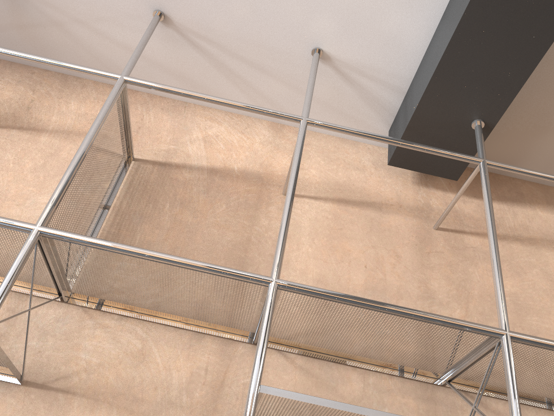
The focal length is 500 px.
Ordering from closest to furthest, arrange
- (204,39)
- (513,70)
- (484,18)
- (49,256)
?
(49,256) < (484,18) < (513,70) < (204,39)

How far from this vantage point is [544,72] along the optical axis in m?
1.67

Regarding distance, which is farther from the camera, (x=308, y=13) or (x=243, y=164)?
(x=243, y=164)

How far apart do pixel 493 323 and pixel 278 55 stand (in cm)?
116

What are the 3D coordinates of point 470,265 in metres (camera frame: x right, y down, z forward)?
(0.68, 0.20, 1.76)

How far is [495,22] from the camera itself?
1375 mm

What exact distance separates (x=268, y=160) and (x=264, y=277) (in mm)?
809

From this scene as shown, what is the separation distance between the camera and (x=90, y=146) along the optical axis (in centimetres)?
134

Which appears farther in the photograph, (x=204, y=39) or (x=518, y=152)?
(x=518, y=152)

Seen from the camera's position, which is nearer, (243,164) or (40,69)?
(243,164)

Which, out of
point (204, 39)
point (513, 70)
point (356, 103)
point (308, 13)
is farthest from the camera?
point (356, 103)

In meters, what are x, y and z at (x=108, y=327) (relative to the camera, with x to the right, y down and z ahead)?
(-0.48, 0.34, 1.42)

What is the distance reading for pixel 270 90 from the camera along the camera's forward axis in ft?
6.27

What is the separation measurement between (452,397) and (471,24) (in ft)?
3.49

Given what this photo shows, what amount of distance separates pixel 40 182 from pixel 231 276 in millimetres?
895

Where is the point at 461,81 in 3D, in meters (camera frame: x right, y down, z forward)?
(0.56, -0.39, 1.54)

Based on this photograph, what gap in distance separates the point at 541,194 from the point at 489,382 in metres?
0.94

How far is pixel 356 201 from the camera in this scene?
1850 mm

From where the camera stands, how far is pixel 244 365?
142 cm

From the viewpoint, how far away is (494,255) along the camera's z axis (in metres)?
1.32

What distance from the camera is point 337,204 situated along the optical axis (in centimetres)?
183

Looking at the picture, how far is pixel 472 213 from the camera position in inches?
75.0

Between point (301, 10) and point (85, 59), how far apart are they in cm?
88
